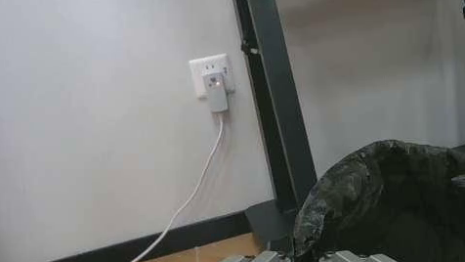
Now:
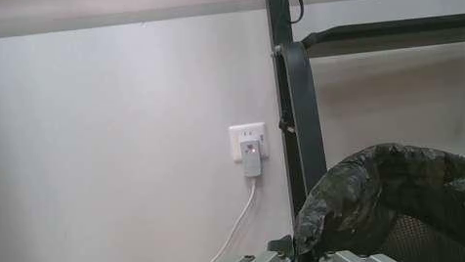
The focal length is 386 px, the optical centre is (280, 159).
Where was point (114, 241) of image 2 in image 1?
[79, 194]
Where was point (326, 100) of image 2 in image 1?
[290, 25]
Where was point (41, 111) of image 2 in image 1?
out of view
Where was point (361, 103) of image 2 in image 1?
[327, 26]
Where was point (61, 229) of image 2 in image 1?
[17, 185]
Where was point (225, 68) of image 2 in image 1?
out of view
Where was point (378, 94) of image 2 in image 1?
[344, 15]
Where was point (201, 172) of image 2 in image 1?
[164, 112]
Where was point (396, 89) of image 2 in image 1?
[362, 9]
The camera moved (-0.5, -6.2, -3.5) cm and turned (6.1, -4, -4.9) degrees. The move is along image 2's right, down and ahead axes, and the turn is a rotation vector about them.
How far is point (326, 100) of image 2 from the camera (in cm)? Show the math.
In image 1: (290, 25)
Lens distortion: small
With the camera's turn undone = (290, 25) rotated by (-6.1, 4, 4.9) degrees = (326, 71)
Parallax in y = 71 − 100 = -29 px
Pixels from centre = 71 − 159 = -88 px
Depth = (focal length × move down − pixels from centre × move ahead) / parallax = (386 × (-6.2) − (-88) × (-3.5)) / (-29) = (-2393.2 − 308) / (-29) = -2701.2 / (-29) = 93.1 cm
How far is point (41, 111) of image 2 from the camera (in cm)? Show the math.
In image 1: out of view, so can't triangulate
Estimated depth ≈ 84.8 cm
